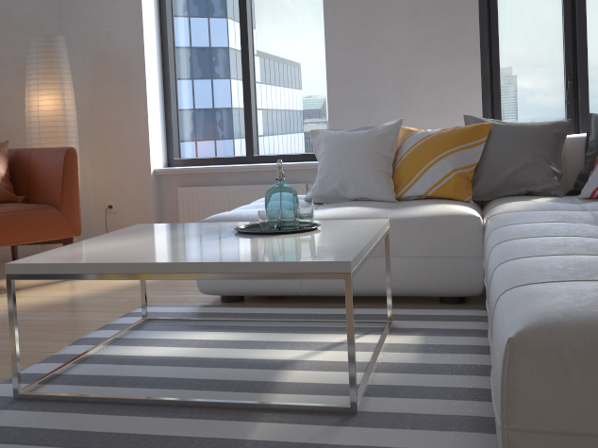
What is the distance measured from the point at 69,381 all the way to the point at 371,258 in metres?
1.55

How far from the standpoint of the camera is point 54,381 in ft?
9.21

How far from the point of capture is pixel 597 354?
1.59 m

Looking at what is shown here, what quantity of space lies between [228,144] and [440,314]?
3.06 metres

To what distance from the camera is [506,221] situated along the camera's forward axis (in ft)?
11.1

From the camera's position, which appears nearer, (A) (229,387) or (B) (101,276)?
(B) (101,276)

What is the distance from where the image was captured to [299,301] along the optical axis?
13.4 feet

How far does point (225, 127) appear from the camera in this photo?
628cm

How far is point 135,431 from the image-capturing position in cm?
231

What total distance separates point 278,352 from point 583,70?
11.5ft

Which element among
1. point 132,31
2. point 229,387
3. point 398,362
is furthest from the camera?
point 132,31

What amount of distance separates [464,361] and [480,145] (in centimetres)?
176

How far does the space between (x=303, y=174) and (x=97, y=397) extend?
137 inches

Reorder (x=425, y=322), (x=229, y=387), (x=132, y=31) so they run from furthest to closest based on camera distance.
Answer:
(x=132, y=31), (x=425, y=322), (x=229, y=387)

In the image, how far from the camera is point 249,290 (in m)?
3.98

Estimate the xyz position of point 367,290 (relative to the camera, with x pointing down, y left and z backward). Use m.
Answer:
(0.30, -0.31, -3.86)

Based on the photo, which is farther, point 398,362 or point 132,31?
point 132,31

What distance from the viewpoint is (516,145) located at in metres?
4.32

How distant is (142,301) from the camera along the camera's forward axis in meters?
3.66

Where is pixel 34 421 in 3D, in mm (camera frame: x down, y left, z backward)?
(572, 767, -2413)

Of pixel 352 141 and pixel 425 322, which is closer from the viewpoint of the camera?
pixel 425 322

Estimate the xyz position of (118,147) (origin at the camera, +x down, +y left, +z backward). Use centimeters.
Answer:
(-55, 131, -597)

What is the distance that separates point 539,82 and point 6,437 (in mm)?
4552
